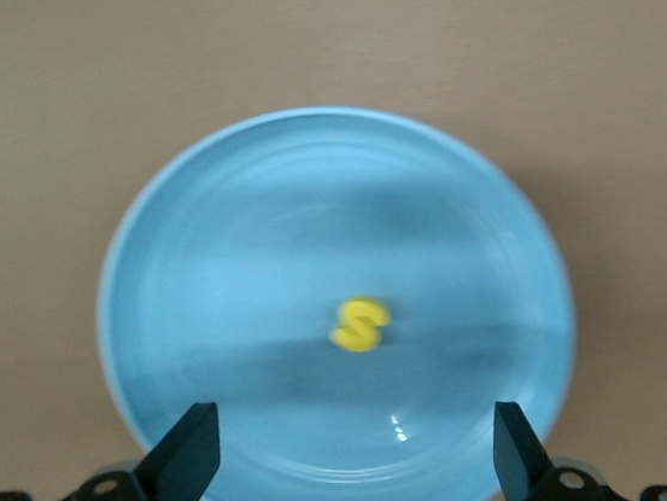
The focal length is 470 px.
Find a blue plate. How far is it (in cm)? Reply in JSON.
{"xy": [238, 255], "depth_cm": 20.5}
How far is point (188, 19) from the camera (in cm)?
19.2
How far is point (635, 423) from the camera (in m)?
0.229
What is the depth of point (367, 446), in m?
0.224
